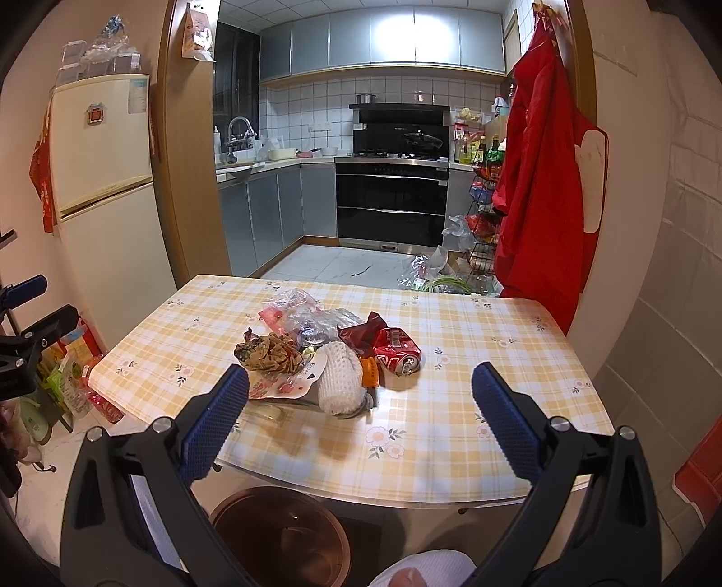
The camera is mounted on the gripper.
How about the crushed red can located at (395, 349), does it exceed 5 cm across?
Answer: Yes
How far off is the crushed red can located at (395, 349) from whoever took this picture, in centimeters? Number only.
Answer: 52.6
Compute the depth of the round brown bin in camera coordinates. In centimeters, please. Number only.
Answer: 41.3
